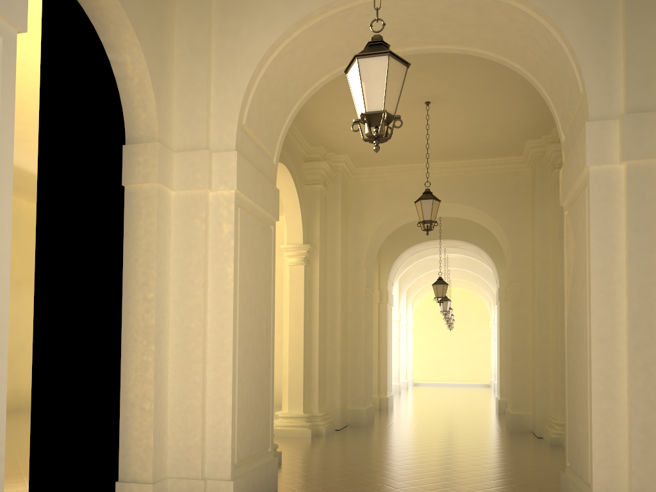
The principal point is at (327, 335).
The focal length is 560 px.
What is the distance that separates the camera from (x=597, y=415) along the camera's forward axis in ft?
17.1

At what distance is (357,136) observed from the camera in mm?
12300

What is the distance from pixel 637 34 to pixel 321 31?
3.25m

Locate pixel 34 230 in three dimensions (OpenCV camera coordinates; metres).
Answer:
(-9.63, -3.45, 18.39)

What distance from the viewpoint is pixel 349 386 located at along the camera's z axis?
14407mm

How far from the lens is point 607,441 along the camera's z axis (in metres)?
5.19

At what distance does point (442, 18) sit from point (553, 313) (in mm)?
7528

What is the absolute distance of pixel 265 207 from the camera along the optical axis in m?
7.02

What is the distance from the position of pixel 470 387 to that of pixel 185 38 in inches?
1171

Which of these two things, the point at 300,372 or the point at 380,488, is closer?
the point at 380,488

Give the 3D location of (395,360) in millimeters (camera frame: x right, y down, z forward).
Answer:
(3334, 1257, 27678)

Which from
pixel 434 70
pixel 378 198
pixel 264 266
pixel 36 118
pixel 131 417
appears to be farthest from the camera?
pixel 378 198

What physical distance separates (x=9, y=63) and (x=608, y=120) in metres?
4.92

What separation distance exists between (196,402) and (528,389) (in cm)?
963

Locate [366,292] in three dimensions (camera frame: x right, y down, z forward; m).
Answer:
(1.03, -1.14, 14.90)

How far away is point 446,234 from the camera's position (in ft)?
60.5

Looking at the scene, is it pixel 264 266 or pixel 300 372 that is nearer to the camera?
pixel 264 266

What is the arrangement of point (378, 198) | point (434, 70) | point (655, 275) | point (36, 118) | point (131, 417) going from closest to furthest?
point (655, 275) < point (131, 417) < point (434, 70) < point (36, 118) < point (378, 198)

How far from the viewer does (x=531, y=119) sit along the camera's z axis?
11381mm

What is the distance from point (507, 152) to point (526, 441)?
6677 millimetres

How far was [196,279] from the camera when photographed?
20.0 feet

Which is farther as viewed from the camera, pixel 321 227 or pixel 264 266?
pixel 321 227

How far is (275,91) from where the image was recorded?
22.1 feet
